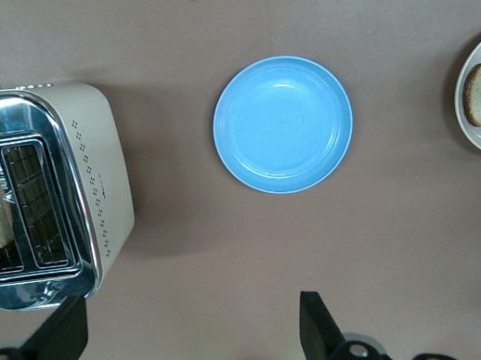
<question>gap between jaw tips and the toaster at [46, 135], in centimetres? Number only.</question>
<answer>27.1</answer>
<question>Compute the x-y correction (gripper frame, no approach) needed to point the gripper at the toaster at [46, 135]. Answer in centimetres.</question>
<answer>left 16.3, up 7.2</answer>
